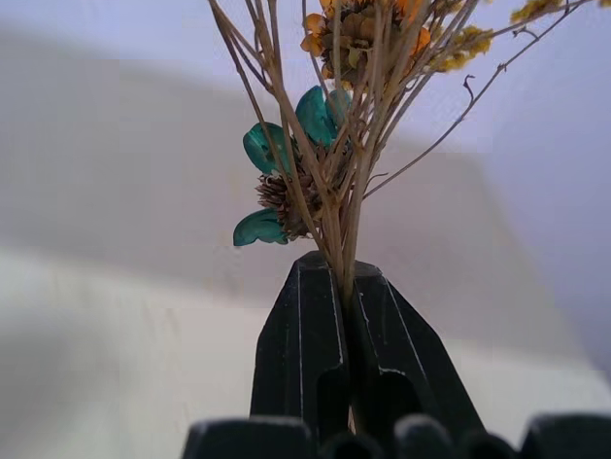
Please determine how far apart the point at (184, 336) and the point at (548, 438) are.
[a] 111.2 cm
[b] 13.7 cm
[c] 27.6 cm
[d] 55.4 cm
c
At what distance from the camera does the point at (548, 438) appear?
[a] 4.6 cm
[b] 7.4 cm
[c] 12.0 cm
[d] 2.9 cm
a
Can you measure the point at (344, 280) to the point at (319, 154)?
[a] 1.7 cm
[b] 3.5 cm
b
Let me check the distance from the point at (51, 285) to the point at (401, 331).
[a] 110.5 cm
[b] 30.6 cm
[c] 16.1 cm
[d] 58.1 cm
b
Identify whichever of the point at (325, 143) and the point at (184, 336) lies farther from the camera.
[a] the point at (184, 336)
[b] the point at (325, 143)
a
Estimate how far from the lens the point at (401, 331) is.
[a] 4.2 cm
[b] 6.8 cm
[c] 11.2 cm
b
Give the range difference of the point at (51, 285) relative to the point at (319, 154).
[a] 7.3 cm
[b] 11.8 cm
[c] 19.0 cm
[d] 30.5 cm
c
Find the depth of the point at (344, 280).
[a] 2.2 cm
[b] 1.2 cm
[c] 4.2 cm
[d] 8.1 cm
d
